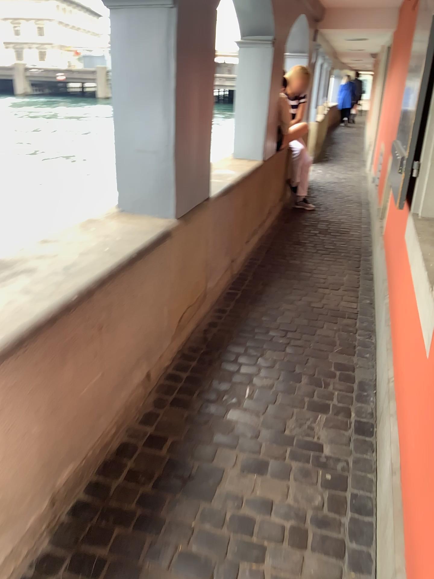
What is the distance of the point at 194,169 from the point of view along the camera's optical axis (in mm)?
2412

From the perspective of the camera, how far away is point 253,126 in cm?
409

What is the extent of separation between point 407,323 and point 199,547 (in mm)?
1170

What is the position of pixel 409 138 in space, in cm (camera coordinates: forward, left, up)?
(220, -88, 66)

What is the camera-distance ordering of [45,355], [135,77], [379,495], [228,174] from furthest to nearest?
[228,174]
[135,77]
[379,495]
[45,355]

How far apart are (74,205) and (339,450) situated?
5.02 feet

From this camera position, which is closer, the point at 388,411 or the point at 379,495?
the point at 379,495

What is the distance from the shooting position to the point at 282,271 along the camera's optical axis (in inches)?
147

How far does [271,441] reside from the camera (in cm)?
192

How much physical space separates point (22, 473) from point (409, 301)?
165 centimetres

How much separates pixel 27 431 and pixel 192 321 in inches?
59.3

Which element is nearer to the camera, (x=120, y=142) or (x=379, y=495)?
(x=379, y=495)

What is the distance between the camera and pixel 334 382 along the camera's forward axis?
2328mm

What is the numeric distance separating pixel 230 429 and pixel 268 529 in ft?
1.61

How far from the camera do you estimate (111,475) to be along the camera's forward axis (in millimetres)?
1717

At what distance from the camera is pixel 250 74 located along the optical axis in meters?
3.94

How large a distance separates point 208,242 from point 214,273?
0.31 meters

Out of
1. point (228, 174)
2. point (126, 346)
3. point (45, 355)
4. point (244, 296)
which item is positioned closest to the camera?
point (45, 355)

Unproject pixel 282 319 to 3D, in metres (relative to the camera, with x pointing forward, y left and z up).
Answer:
(2.96, -0.41, -0.22)

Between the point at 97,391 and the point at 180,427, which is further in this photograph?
the point at 180,427

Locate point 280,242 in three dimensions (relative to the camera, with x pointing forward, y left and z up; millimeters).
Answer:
(4402, -586, 376)

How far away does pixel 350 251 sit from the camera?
420 centimetres

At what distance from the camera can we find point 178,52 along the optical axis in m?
2.12
